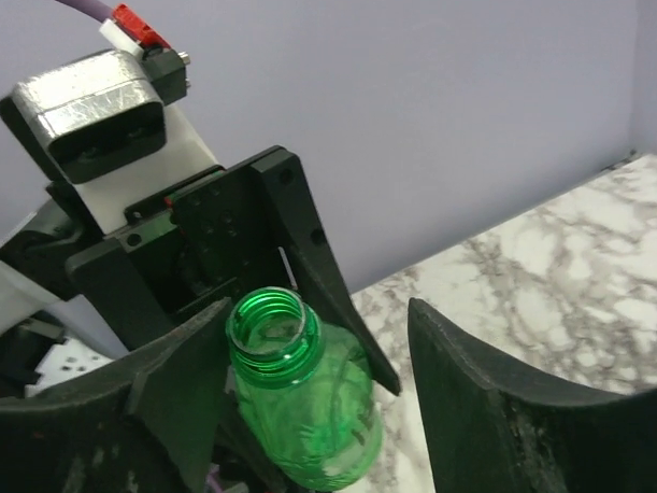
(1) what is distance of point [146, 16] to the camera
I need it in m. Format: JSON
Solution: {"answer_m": 0.504}
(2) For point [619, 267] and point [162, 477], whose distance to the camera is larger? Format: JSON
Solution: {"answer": "point [619, 267]"}
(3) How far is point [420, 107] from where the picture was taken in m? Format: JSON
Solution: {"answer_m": 0.641}
